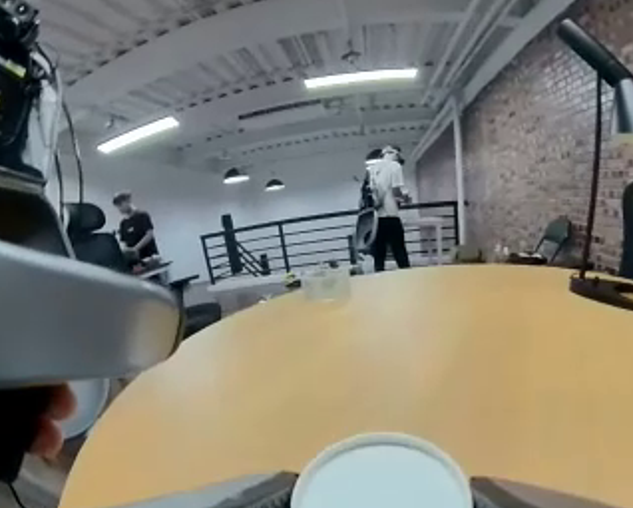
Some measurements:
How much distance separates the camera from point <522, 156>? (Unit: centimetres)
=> Somewhere near 262.2 cm.
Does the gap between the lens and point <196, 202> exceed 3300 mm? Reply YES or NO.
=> YES
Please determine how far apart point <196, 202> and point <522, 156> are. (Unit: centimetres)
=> About 566.7 cm, straight-line.
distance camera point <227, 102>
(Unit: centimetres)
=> Close to 471.0 cm.
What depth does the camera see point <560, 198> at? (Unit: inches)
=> Roughly 78.6 in from the viewpoint.
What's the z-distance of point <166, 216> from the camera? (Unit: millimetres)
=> It's about 5595 mm away.
